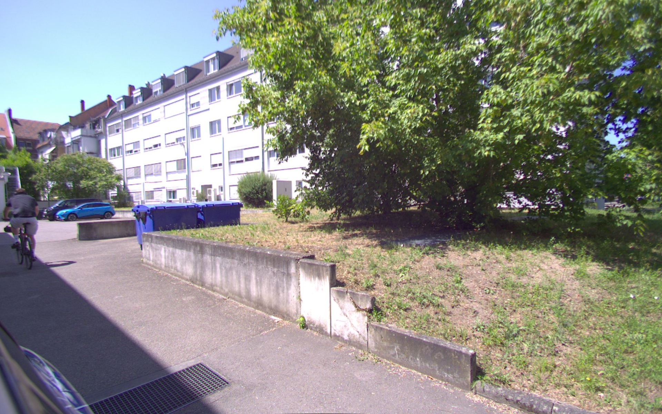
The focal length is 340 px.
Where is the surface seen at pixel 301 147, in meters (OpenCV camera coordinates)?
(-0.57, -1.29, 7.84)

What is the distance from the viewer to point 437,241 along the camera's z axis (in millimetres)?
4814

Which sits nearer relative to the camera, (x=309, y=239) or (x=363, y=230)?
(x=309, y=239)

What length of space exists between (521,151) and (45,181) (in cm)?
4937

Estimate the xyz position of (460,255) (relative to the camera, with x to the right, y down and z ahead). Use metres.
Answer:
(1.72, 0.61, 4.39)

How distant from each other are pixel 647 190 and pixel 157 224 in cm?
921

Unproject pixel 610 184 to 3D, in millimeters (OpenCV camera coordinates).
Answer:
(4376, -325, 5293)

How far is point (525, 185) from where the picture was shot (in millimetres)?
6239

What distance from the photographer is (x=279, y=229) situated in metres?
7.37

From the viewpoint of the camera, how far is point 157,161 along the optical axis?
1572 inches

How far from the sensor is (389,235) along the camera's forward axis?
5.95 m

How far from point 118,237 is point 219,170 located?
63.6ft

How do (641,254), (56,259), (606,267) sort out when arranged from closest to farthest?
(606,267) → (641,254) → (56,259)

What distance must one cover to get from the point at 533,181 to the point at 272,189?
1799cm

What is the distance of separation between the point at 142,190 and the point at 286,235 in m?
42.1

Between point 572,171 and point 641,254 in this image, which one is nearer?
point 641,254

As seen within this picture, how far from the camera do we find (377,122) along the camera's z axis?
4.59 metres

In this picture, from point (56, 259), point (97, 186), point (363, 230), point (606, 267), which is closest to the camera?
point (606, 267)

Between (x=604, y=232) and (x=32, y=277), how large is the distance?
10.5m

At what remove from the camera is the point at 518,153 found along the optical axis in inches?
205

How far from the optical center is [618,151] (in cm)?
528

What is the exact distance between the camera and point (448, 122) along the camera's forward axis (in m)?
6.33

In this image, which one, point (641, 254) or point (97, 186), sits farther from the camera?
point (97, 186)
